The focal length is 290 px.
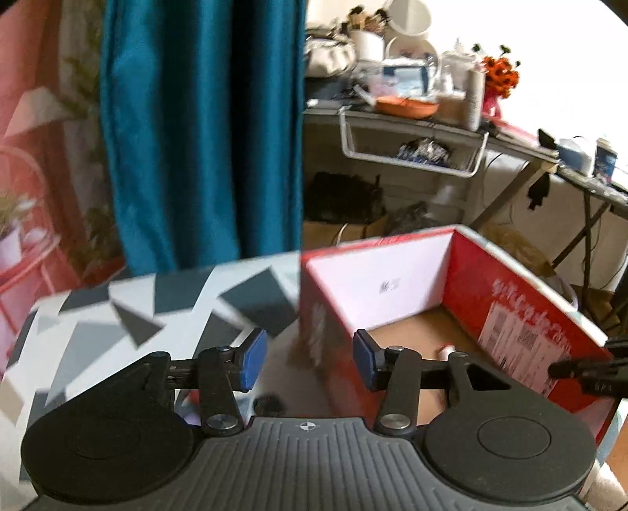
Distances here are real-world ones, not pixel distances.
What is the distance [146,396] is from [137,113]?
1.350 ft

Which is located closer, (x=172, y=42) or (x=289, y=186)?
(x=172, y=42)

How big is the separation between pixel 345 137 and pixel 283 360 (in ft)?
1.715

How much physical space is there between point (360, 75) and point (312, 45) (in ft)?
0.837

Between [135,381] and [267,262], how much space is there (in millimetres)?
458

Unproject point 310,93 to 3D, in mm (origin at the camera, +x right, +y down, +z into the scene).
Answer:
(3, -447, 670)

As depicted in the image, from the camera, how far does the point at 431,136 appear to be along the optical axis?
613mm

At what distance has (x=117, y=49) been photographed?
24.7 cm

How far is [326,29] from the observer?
0.591 metres

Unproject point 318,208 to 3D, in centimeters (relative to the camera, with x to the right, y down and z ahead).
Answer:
(3.1, -19.5, 99.1)

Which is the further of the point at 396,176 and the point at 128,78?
the point at 396,176

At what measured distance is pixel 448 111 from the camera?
23.79 inches

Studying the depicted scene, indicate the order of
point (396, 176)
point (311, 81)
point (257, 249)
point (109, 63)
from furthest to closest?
point (396, 176)
point (311, 81)
point (257, 249)
point (109, 63)

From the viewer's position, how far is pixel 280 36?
38.4cm

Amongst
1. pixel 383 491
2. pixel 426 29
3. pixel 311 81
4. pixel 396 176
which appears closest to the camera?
pixel 383 491

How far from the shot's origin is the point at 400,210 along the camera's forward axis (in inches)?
47.13

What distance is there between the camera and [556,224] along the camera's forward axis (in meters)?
1.074

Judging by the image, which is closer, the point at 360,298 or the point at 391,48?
the point at 360,298

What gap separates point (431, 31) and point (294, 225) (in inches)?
35.85

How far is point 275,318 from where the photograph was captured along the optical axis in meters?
0.404

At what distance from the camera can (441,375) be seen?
86 millimetres

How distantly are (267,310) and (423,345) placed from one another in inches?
8.70

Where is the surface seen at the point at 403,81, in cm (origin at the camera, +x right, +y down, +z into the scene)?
(29.1, -57.1, 74.7)
